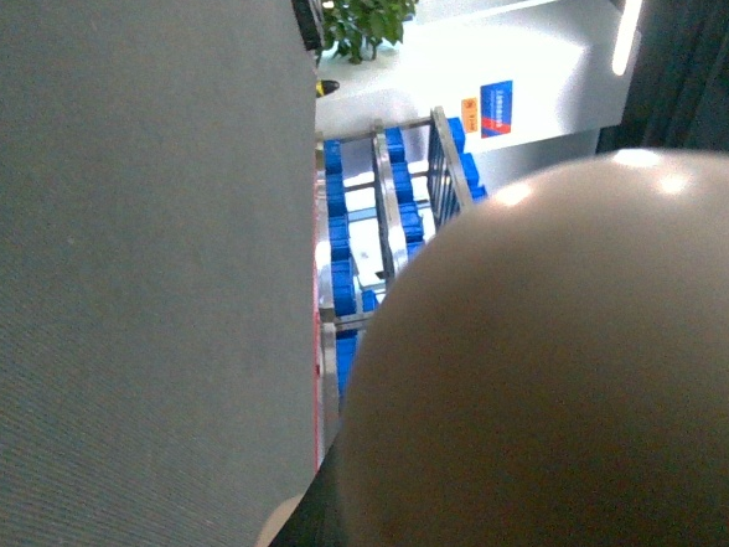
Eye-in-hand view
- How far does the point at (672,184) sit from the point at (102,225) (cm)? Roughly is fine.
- 27 cm
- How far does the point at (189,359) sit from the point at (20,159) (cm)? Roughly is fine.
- 17 cm
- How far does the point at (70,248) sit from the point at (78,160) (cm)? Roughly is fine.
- 5 cm
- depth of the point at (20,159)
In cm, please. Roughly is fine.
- 22 cm
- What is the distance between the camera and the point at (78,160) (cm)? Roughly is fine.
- 26 cm
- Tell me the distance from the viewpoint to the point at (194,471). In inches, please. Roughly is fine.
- 12 in
